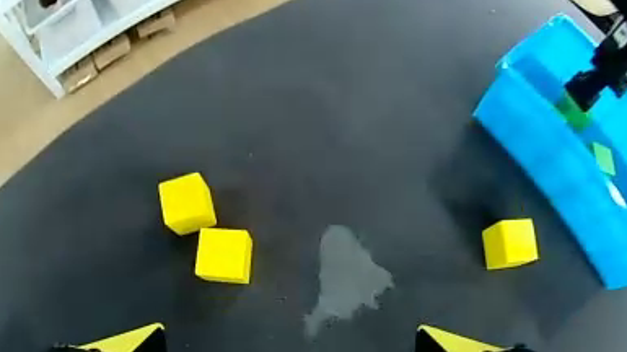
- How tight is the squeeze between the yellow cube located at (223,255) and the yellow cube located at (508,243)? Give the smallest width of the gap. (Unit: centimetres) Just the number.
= 16.9
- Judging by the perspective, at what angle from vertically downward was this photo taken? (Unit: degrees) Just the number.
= 25
